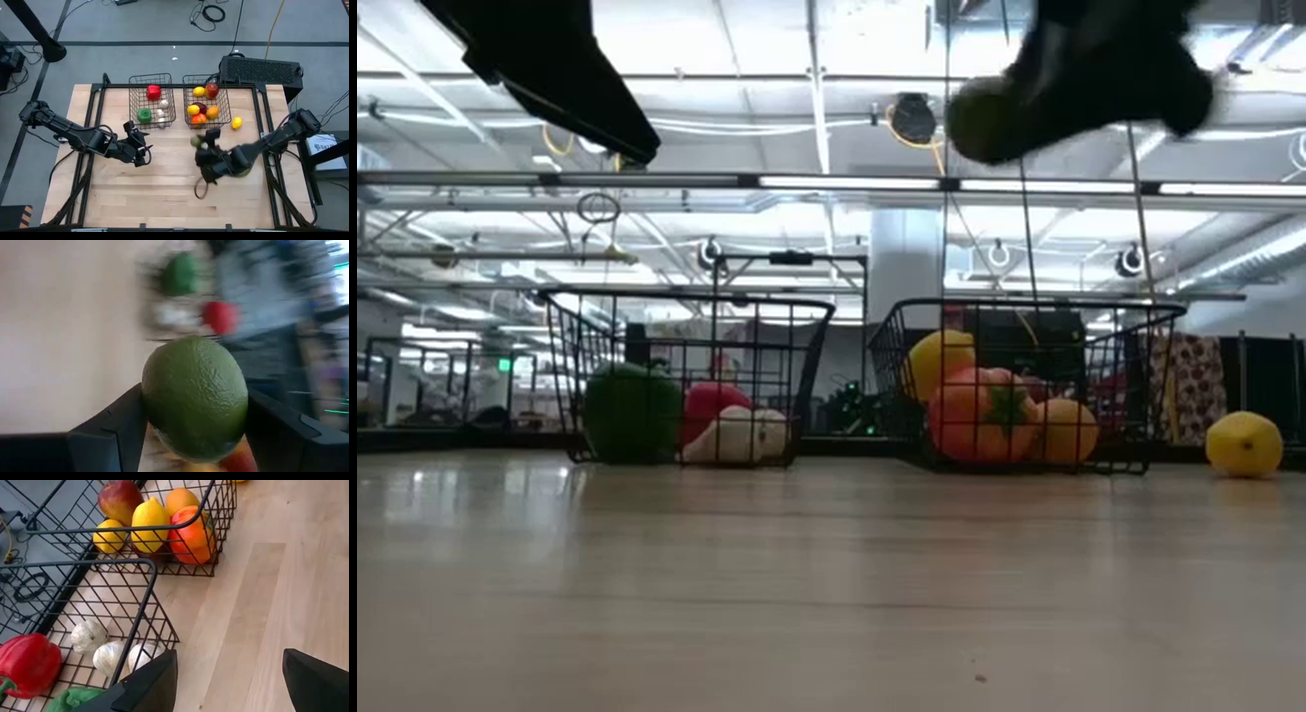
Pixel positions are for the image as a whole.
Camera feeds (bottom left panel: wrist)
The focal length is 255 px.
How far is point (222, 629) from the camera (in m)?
0.33
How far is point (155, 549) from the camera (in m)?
0.36
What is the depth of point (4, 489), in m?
2.89
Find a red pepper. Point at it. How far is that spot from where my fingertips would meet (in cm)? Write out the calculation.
Where the fingertips would meet: at (229, 665), depth: about 11.0 cm
Red pepper: at (24, 665), depth: about 31.6 cm
Ahead = object depth - fingertip depth = 31.6 - 11.0 = 20.6 cm
Right of the fingertips: about -23.8 cm
Down from the fingertips: about 3.8 cm
Distance = sqrt(ahead^2 + right^2 + down^2) = sqrt(20.6^2 + (-23.8)^2 + 3.8^2) = 31.7 cm
